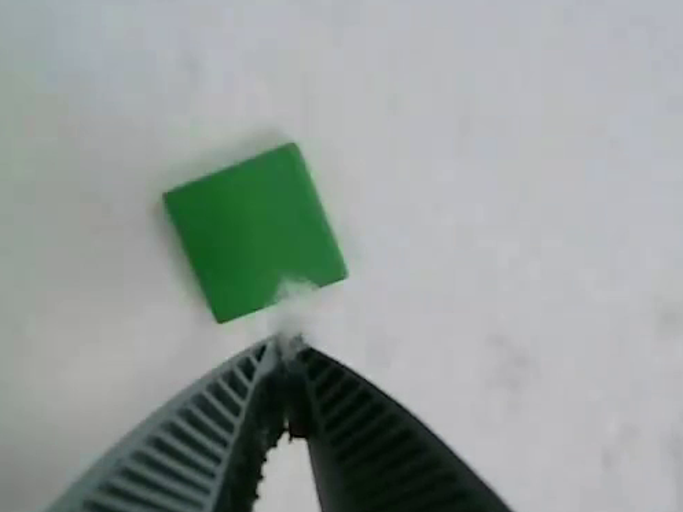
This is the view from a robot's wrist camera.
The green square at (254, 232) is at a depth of 15.8 cm.
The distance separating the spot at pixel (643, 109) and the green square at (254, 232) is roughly 10.1 cm.
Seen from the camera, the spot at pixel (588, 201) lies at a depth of 15.8 cm.
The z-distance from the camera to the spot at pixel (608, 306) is 16.3 cm.
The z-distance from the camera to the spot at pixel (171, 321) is 16.2 cm.
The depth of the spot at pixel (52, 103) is 15.3 cm.
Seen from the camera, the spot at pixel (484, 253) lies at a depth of 16.0 cm.
